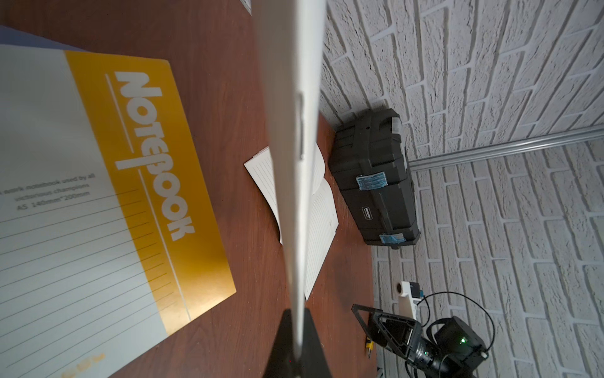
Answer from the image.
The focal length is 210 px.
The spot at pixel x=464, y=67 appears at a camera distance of 0.499 m.
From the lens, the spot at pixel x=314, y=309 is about 0.426 m away.
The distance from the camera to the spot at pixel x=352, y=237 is 0.670 m.
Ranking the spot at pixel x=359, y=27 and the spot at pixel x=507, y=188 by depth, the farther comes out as the spot at pixel x=507, y=188.
